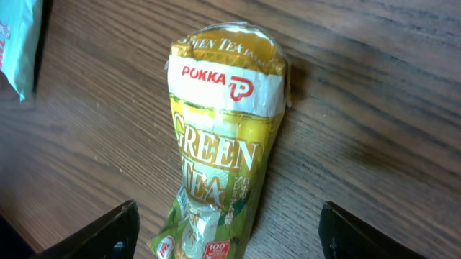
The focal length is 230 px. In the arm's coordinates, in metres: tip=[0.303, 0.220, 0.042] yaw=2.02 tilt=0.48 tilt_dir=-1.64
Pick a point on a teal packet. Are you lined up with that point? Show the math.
Teal packet: at (19, 75)
Spot straight below the gripper: (236, 203)
Error right in the picture ≈ -0.232 m
Error up in the picture ≈ 0.058 m
Picture right, in the arm's axes = (cos(yaw), sin(yaw)) = (cos(2.02), sin(2.02)) = (-0.434, 0.901)
Picture up, in the arm's axes = (-sin(yaw), cos(yaw)) = (-0.901, -0.434)
Move = error right * picture right + error up * picture up = -0.232 * (-0.434, 0.901) + 0.058 * (-0.901, -0.434) = (0.048, -0.234) m
New position = tip + move = (0.303, 0.220) + (0.048, -0.234) = (0.351, -0.014) m
Length of the move = sqrt(0.048^2 + (-0.234)^2) = 0.239 m
Lined up (within 0.02 m)? 0.239 >= 0.02, so no
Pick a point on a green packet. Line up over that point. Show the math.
Green packet: at (227, 67)
Spot straight below the gripper: (236, 203)
Error right in the picture ≈ -0.001 m
Error up in the picture ≈ 0.057 m
Picture right, in the arm's axes = (cos(yaw), sin(yaw)) = (cos(2.02), sin(2.02)) = (-0.434, 0.901)
Picture up, in the arm's axes = (-sin(yaw), cos(yaw)) = (-0.901, -0.434)
Move = error right * picture right + error up * picture up = -0.001 * (-0.434, 0.901) + 0.057 * (-0.901, -0.434) = (-0.051, -0.026) m
New position = tip + move = (0.303, 0.220) + (-0.051, -0.026) = (0.252, 0.194) m
Length of the move = sqrt((-0.051)^2 + (-0.026)^2) = 0.057 m
Lined up to begin with (within 0.02 m)? 0.057 >= 0.02, so no
